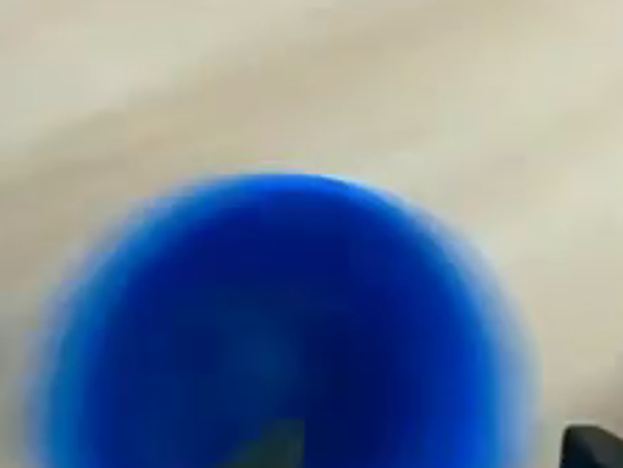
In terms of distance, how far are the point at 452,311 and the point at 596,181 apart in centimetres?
31.4

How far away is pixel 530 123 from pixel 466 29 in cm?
5.8

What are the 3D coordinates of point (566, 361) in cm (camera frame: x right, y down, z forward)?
(13.1, 6.5, 45.0)

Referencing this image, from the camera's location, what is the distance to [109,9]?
42.6 cm

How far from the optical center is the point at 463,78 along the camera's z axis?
46.0 centimetres

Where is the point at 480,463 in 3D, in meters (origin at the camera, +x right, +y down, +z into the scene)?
(0.033, 0.045, 0.170)

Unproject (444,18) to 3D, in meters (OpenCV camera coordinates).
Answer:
(0.068, -0.109, 0.461)

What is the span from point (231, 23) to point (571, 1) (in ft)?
0.597

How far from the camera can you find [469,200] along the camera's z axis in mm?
452

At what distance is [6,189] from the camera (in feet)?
1.338

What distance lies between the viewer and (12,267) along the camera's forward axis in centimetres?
40.4

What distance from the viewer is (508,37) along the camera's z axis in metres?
0.468

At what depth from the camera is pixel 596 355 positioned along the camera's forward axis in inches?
17.85

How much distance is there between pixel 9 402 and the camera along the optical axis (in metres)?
0.396

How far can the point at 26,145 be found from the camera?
1.351 feet
